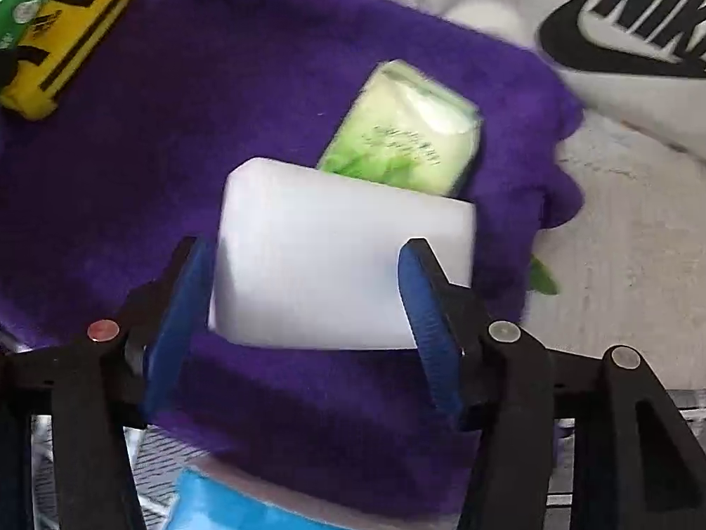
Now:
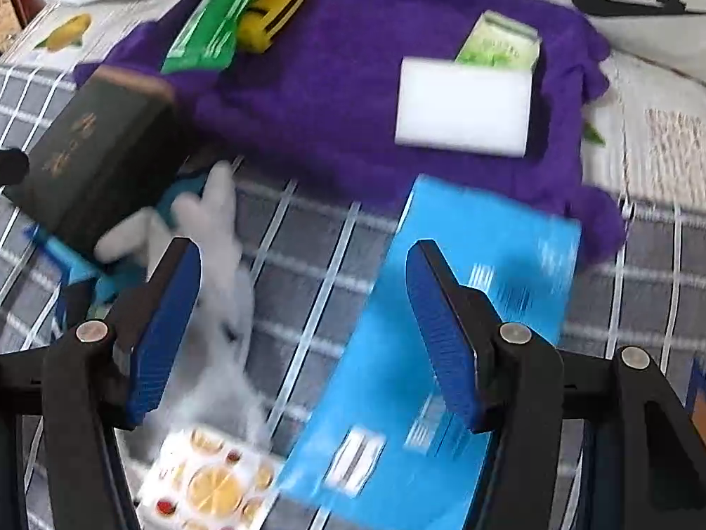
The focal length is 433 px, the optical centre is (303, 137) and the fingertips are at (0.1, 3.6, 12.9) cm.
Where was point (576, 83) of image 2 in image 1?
[532, 206]
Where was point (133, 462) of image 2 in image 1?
out of view
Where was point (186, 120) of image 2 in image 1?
out of view
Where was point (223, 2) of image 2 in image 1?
out of view
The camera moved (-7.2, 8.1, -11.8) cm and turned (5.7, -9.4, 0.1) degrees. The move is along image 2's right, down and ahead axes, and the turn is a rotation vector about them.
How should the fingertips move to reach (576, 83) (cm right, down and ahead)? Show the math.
In image 1: (532, 206)
Lens distortion: too large to triangulate
Depth by eye ~ 24.6 cm
Right of the camera ~ 18.2 cm
Down from the camera ~ -3.6 cm
From the fingertips = (right, down, depth) - fingertips = (18.2, -3.6, 24.6) - (0.1, 3.6, 12.9) = (18.1, -7.2, 11.7) cm
Would closing now pinch that exact spot? no
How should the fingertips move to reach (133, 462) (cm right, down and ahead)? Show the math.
In image 1: out of view, so can't triangulate
Depth by eye ~ 16.5 cm
Right of the camera ~ -8.8 cm
Down from the camera ~ 16.9 cm
From the fingertips = (right, down, depth) - fingertips = (-8.8, 16.9, 16.5) - (0.1, 3.6, 12.9) = (-8.9, 13.3, 3.6) cm
Would closing now pinch that exact spot? no
